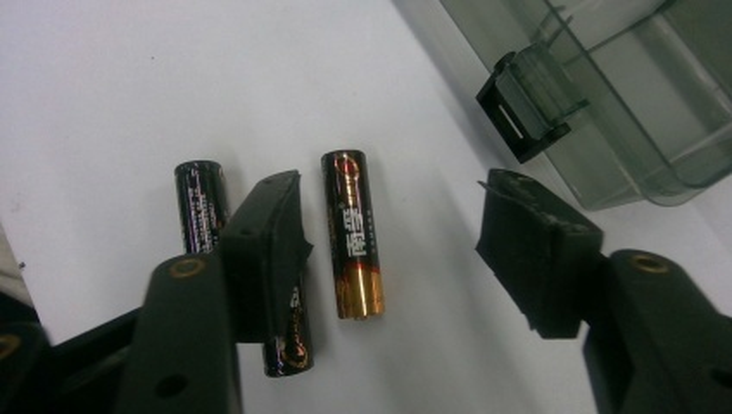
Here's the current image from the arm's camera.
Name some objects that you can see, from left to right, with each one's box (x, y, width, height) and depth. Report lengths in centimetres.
- black and gold battery: [174, 160, 138, 218], 11.2 cm
- black and gold battery: [321, 150, 64, 169], 11.2 cm
- clear plastic container: [442, 0, 290, 210], 12.7 cm

